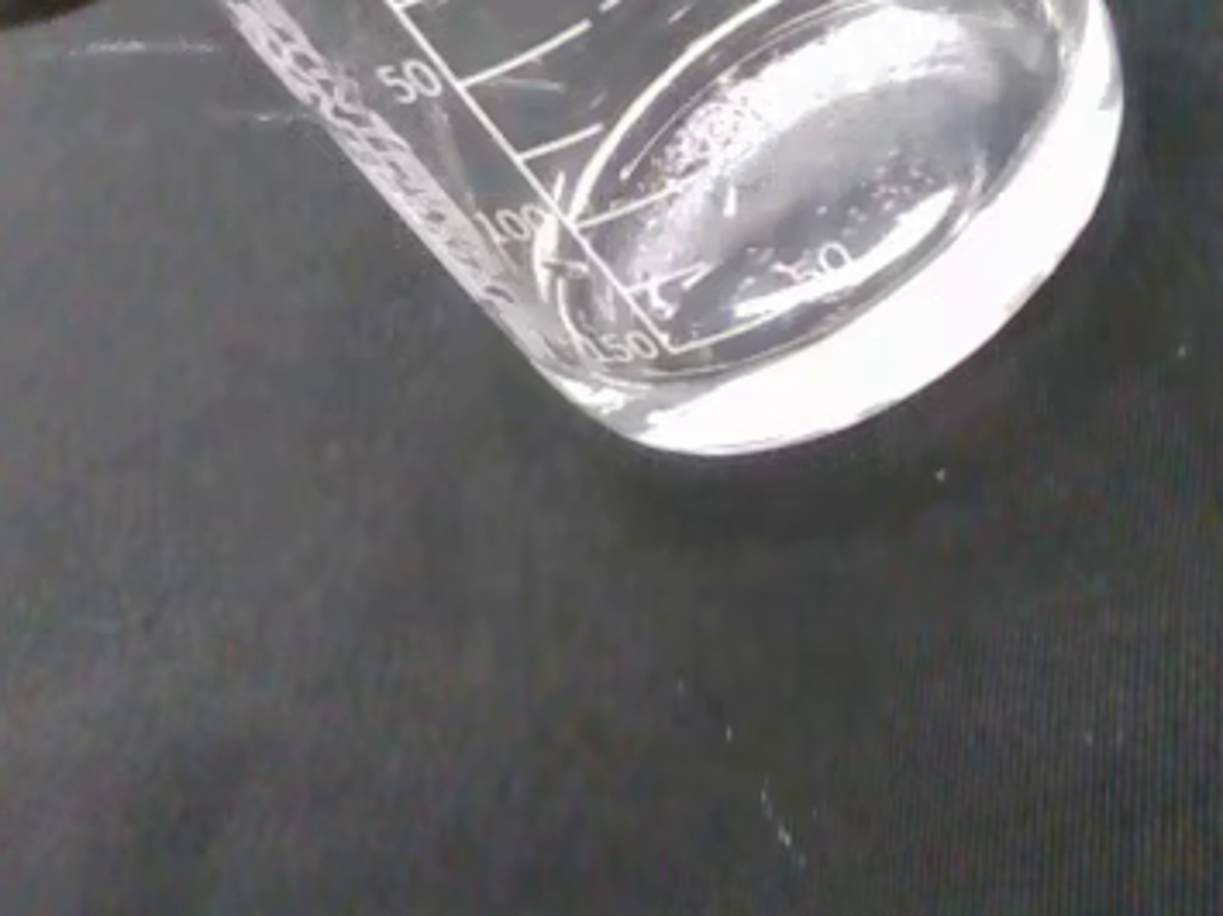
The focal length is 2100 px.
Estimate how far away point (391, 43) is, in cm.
17.7
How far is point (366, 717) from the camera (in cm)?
21.7
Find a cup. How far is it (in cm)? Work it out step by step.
Position in the image: (725, 132)
Edges: (301, 105), (1121, 105)
Apparent size = 1121 - 301 = 820 px
True size ≈ 7.7 cm
Depth = focal length * true size / apparent size = 2100 * 7.7 / 820 = 19.7 cm
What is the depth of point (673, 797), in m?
0.187
